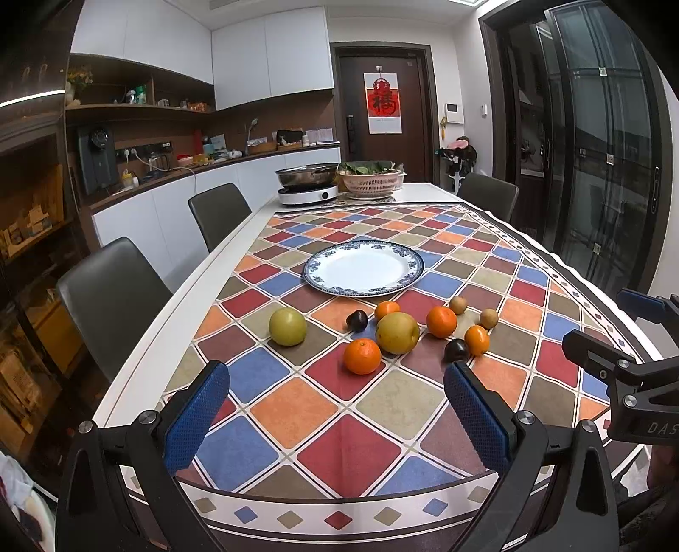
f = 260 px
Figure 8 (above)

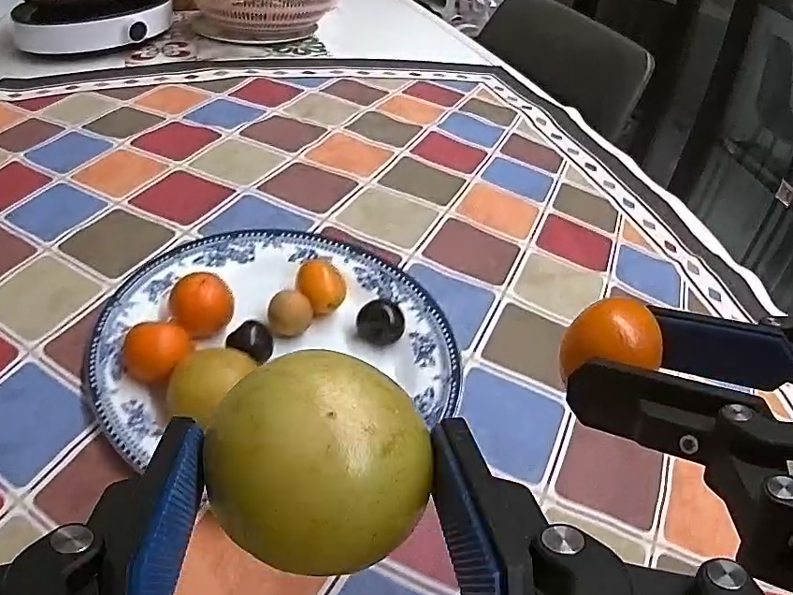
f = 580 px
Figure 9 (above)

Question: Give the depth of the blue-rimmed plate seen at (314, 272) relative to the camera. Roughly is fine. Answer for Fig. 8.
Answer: That's 47 cm.

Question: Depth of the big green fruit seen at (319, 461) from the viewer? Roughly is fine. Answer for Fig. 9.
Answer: About 9 cm from the camera.

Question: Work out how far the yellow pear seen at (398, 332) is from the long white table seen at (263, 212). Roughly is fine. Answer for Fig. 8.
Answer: About 87 cm apart.

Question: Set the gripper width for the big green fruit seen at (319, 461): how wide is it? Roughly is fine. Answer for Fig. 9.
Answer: It's about 4 cm across.

